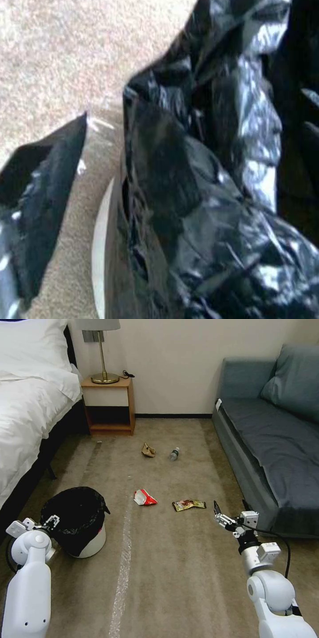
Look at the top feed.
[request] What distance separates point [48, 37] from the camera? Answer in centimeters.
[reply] It's 34.6 centimeters away.
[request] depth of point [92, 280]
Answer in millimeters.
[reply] Around 315 millimeters.
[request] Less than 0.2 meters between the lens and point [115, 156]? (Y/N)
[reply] N.
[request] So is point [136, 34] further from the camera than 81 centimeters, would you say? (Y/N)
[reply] N.
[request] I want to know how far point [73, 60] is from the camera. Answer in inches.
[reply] Somewhere near 14.0 inches.
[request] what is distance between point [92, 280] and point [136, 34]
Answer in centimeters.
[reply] Just about 23.3 centimeters.
